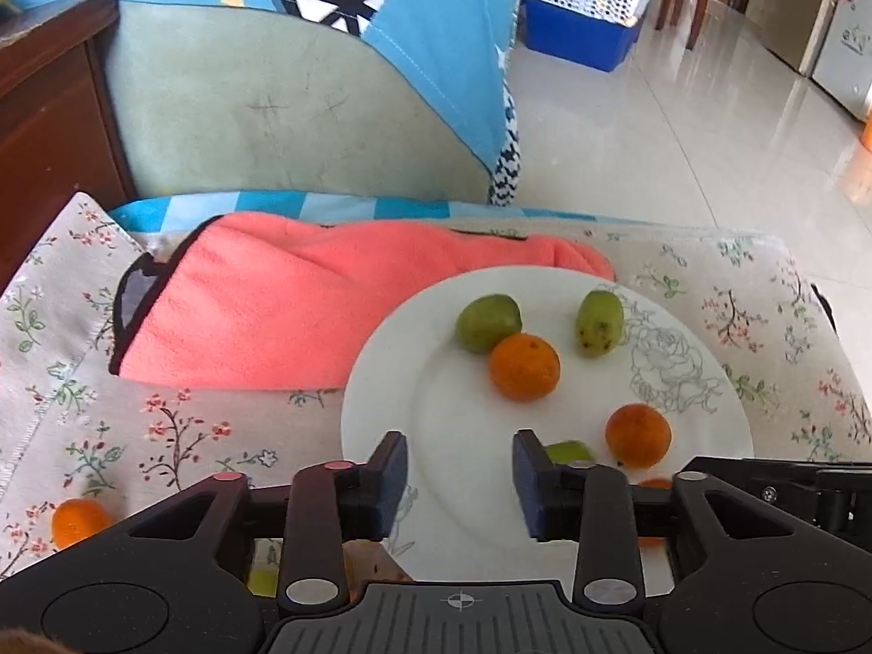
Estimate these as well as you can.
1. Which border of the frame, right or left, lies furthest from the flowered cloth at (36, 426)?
right
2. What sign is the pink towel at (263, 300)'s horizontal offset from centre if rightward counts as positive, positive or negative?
negative
